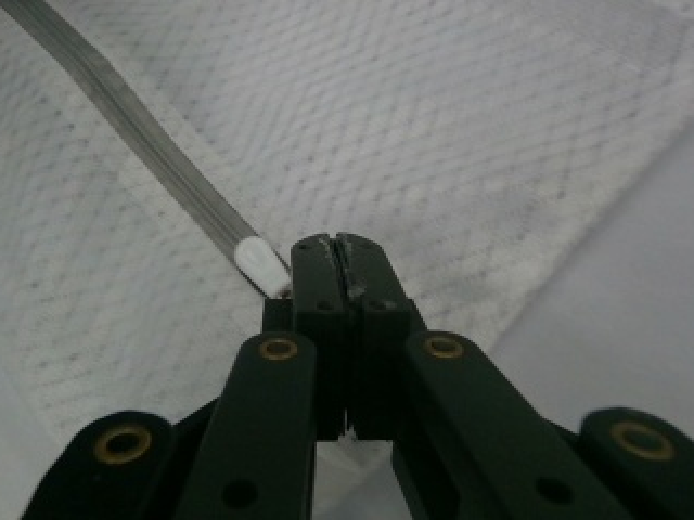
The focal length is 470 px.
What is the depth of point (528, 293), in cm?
11.8
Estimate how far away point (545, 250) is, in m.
0.12
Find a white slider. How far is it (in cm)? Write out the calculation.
Pixel: (254, 258)
Edges: (249, 280), (276, 253)
Apparent span = √((276 − 249)² + (280 − 253)²) = 38 px
True span ≈ 1.0 cm
Depth = focal length × true span ÷ apparent span = 470 × 1.0 ÷ 38 = 12.4 cm
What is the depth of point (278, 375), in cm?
6.4
